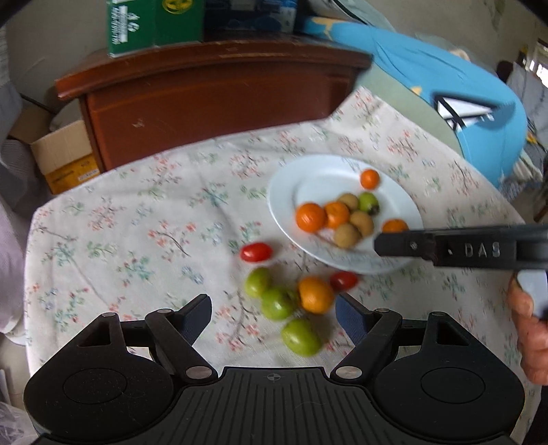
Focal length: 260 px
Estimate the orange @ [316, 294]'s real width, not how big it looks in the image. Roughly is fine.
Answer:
Approximately 3 cm
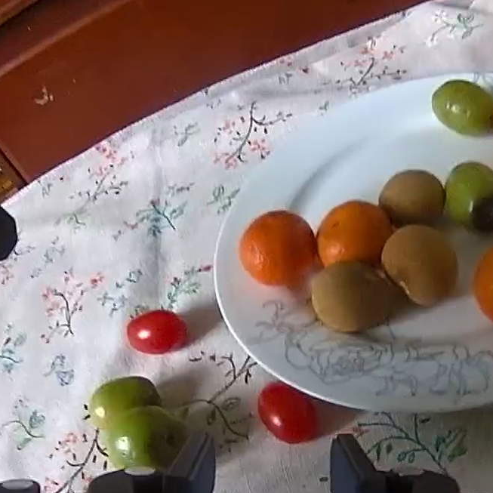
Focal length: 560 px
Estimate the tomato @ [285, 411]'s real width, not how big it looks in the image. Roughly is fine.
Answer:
Approximately 2 cm
